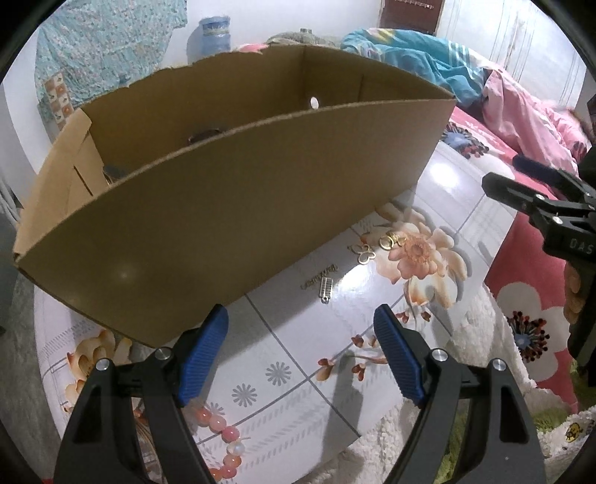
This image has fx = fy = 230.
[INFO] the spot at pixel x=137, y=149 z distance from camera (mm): 181
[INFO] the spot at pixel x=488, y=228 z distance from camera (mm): 183
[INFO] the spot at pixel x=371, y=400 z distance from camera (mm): 108
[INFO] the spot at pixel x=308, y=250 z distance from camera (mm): 153
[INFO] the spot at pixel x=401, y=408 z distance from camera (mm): 104
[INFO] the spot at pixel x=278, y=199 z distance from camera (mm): 88
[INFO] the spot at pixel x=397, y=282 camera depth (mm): 150
